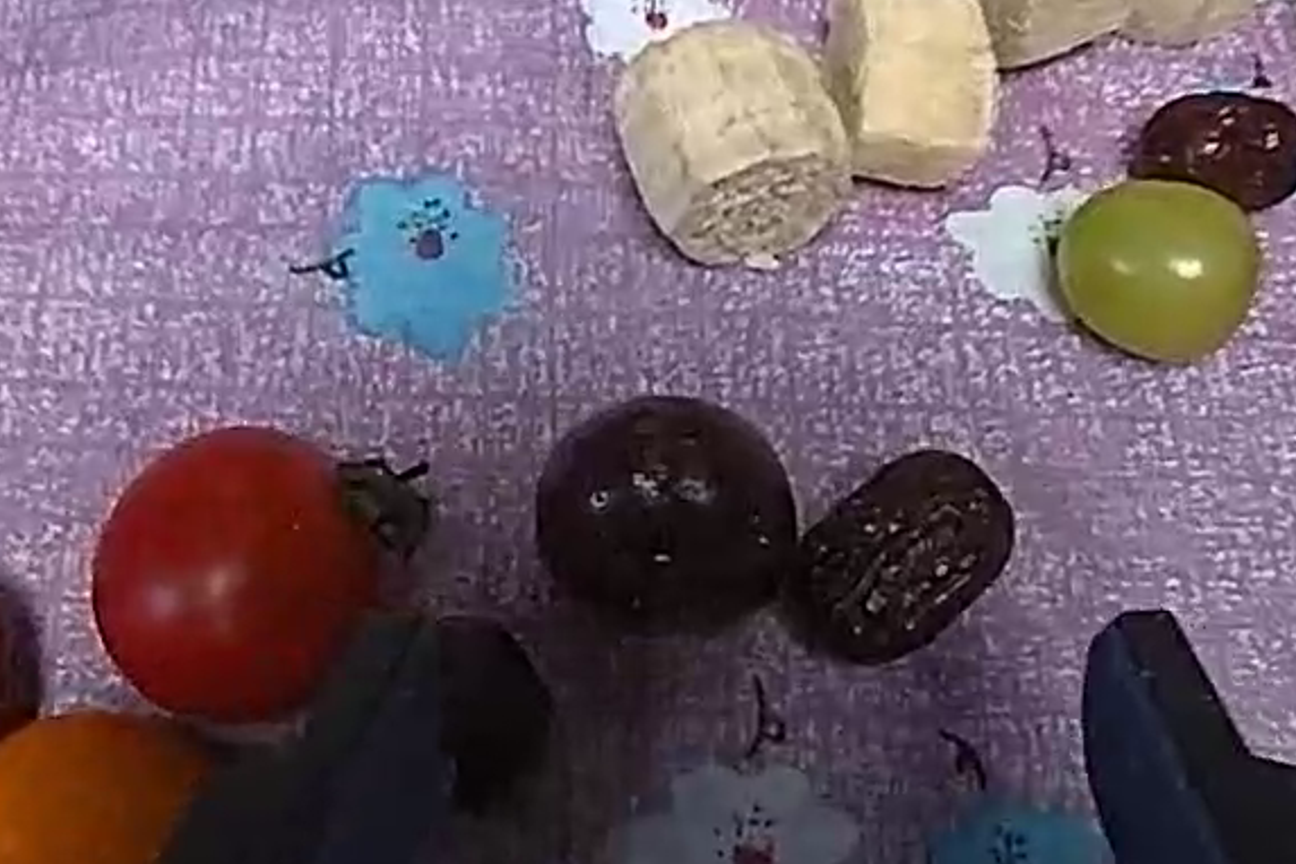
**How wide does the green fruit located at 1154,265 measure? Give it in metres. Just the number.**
0.026

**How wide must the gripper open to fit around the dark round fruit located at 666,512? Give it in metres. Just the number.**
0.028

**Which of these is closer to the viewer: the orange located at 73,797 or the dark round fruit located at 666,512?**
orange

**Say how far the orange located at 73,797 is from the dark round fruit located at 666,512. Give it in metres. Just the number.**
0.068

